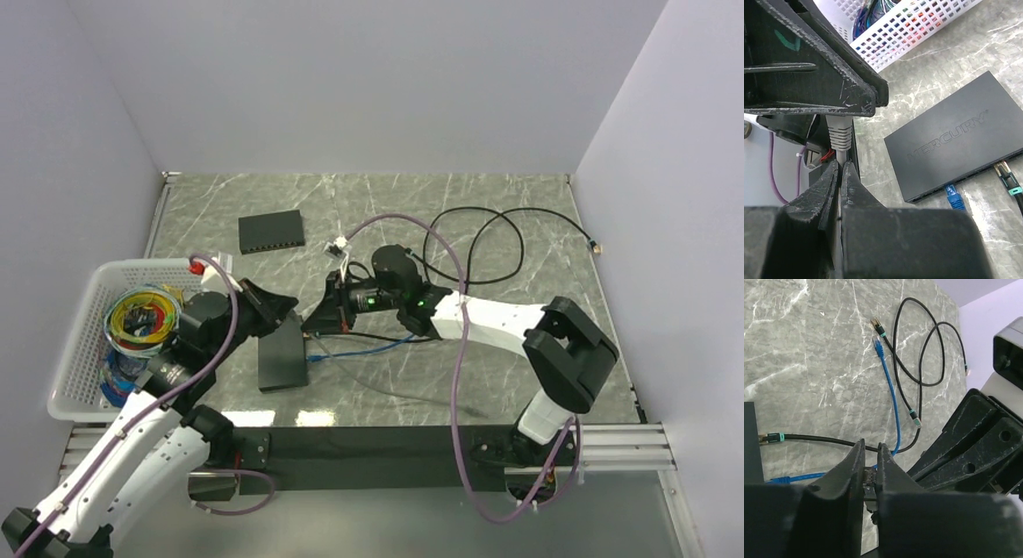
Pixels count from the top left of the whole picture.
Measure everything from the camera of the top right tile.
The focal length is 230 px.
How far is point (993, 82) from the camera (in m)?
0.256
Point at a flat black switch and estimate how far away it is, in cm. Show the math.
Position in the image: (962, 142)
Opposite edges: (892, 162), (1018, 106)
Span in the image = √((1018 − 892)² + (162 − 106)²) = 138 px
True span ≈ 15.7 cm
Depth = focal length × true span ÷ span in the image = 230 × 15.7 ÷ 138 = 26.2 cm
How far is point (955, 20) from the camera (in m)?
0.351
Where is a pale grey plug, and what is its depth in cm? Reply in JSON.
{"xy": [839, 135], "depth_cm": 13.5}
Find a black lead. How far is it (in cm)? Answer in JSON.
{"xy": [1008, 180], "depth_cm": 22.6}
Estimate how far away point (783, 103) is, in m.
0.132
